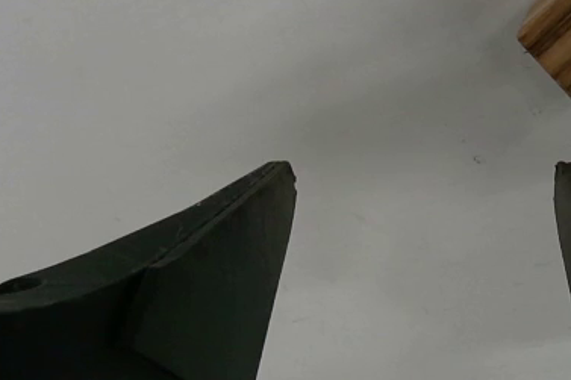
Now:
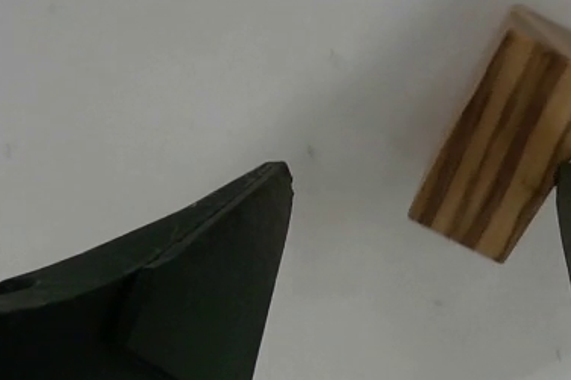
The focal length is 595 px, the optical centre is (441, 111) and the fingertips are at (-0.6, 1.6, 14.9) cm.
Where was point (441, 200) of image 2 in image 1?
[569, 28]
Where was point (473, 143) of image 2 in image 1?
out of view
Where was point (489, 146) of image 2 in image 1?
out of view
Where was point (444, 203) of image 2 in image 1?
out of view
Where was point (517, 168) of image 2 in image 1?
out of view
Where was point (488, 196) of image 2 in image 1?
out of view
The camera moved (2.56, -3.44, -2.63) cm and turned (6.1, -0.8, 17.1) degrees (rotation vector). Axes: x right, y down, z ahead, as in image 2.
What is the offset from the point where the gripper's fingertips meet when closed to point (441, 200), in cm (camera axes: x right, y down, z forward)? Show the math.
Match in image 1: (569, 28)
Lens distortion: small
Without the rotation = (569, 28) rotated by (-6.1, 0.8, -17.1) degrees = (555, 56)
Parallax in y = 56 - 200 = -144 px
Pixels from centre = 56 - 111 = -55 px
Depth = (focal length * move down - pixels from centre * move ahead) / parallax = (595 * (-3.44) - (-55) * (-2.63)) / (-144) = (-2046.8 - 144.65) / (-144) = -2191.45 / (-144) = 15.2 cm
Right of the camera = (x - centre x) * depth / focal length = (441 - 441) * 15.2 / 595 = 0.0 cm
Down from the camera = (y - centre y) * depth / focal length = (200 - 111) * 15.2 / 595 = 2.3 cm
Offset = (right, down, depth) - fingertips = (0.0, 2.3, 15.2) - (-0.6, 1.6, 14.9) = (0.6, 0.7, 0.3) cm
Is that point where the fingertips would close? yes
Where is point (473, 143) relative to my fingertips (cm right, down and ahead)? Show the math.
Match in image 1: out of view, so can't triangulate
Estimated depth ≈ 14.7 cm
Right of the camera = (x - centre x) * depth / focal length = (473 - 441) * 14.7 / 595 = 0.8 cm
Down from the camera = (y - centre y) * depth / focal length = (143 - 111) * 14.7 / 595 = 0.8 cm
Offset = (right, down, depth) - fingertips = (0.8, 0.8, 14.7) - (-0.6, 1.6, 14.9) = (1.4, -0.8, -0.2) cm
Is that point where the fingertips would close? yes
